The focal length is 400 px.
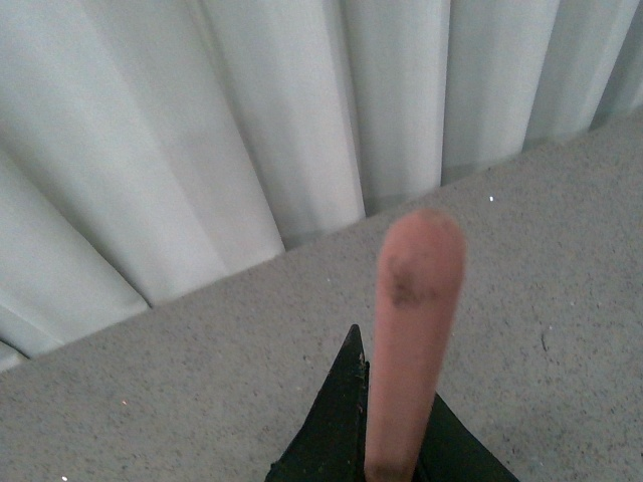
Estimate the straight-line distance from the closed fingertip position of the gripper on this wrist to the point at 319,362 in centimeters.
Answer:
35.3

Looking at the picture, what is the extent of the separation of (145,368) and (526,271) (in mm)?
460

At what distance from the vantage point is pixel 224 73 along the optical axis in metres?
0.339

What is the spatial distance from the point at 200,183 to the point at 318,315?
21.1 centimetres

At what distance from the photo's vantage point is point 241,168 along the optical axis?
14.76 inches

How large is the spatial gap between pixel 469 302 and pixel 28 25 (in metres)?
0.455

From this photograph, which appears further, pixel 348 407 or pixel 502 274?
pixel 502 274

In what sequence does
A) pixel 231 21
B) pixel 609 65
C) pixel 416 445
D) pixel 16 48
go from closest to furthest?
pixel 416 445 < pixel 16 48 < pixel 231 21 < pixel 609 65

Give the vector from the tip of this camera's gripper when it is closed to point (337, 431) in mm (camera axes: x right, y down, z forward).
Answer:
(-5, 8, -36)

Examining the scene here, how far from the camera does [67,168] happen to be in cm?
33.8

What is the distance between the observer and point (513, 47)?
0.431 metres

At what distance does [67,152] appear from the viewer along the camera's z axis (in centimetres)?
32.8

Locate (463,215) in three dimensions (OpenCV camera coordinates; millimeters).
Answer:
(191, -41, 538)

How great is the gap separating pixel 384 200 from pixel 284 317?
19.8cm

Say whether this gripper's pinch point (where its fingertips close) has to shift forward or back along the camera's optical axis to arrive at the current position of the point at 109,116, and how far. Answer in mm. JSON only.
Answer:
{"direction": "forward", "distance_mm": 211}

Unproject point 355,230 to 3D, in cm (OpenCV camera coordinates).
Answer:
(4.1, -1.9, 49.2)

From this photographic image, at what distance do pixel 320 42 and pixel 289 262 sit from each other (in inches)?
9.33

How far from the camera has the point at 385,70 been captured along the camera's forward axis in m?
0.412

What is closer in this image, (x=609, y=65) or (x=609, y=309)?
(x=609, y=309)

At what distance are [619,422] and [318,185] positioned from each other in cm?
35.0

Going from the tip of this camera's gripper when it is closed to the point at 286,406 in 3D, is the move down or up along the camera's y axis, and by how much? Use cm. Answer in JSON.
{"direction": "down", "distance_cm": 14.3}

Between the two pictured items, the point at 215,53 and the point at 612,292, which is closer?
the point at 215,53

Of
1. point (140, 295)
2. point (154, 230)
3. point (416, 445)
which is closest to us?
point (416, 445)

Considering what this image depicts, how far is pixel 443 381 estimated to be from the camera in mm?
390

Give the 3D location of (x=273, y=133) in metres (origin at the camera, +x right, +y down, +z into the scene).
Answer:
(-0.048, -0.112, 0.398)

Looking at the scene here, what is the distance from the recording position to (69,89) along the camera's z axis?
0.965 feet

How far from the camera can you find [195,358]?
18.62 inches
